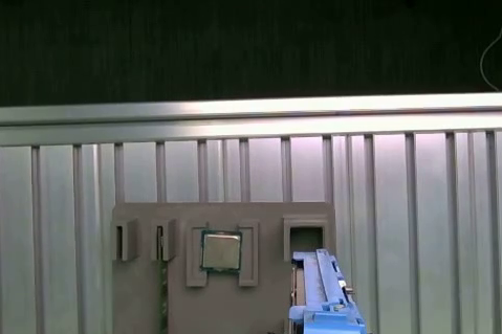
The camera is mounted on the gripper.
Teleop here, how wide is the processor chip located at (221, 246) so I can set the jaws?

The true width of the processor chip located at (221, 246) is 3.4cm.

